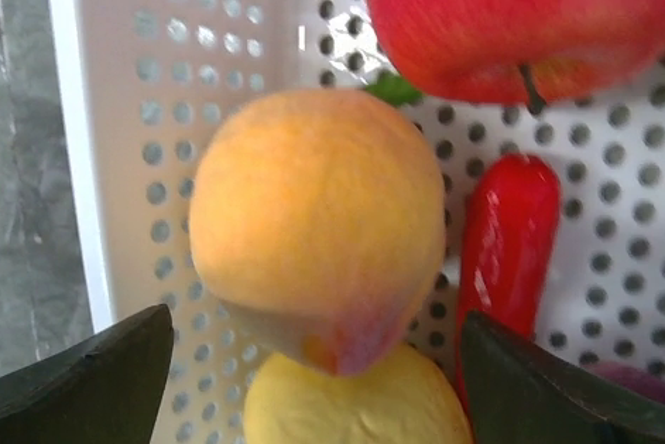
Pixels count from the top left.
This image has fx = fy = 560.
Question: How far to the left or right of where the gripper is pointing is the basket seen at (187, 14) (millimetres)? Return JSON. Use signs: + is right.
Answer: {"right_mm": -38}

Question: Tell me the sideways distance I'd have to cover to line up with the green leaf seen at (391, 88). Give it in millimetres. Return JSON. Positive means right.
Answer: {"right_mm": 24}

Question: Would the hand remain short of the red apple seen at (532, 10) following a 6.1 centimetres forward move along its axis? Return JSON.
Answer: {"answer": false}

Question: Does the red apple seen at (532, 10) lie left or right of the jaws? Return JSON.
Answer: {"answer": "right"}

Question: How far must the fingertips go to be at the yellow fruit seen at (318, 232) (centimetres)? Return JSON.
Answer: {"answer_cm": 2.8}

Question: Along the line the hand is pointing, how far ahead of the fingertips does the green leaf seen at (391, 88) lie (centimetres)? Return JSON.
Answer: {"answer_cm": 7.6}

